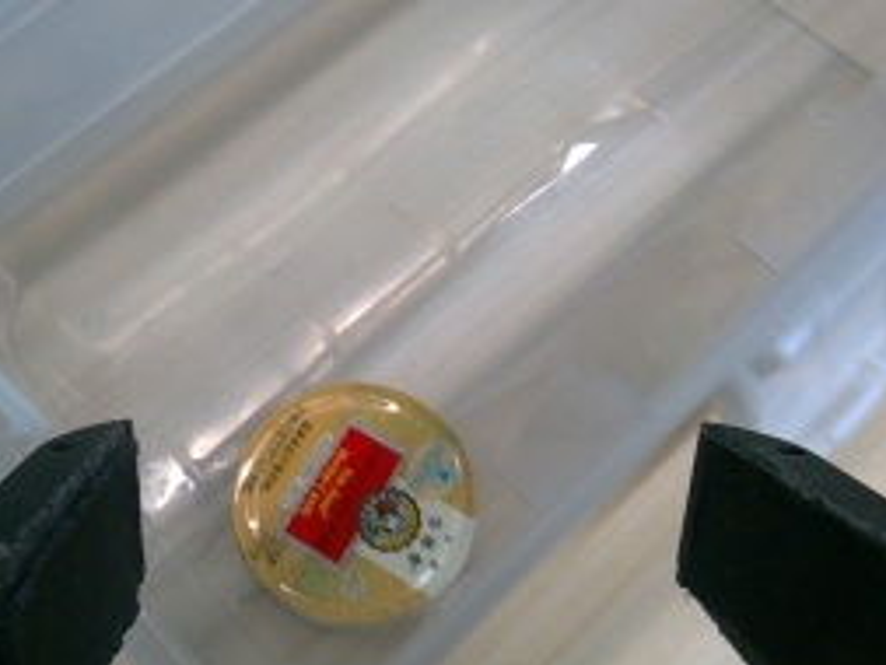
### If you stretched a string from the box at (565, 215) straight to the round gold candy tin at (355, 491), how long would it be?
~5.2 inches.

### Could you tell me the width of the round gold candy tin at (355, 491)?
~2.6 inches.

### The round gold candy tin at (355, 491) — depth?
~8.5 inches.

